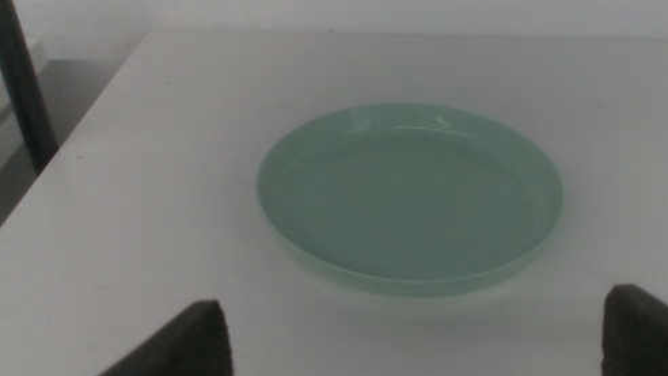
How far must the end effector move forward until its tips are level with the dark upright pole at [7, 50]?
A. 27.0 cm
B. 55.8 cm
A

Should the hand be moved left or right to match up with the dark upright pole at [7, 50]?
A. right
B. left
B

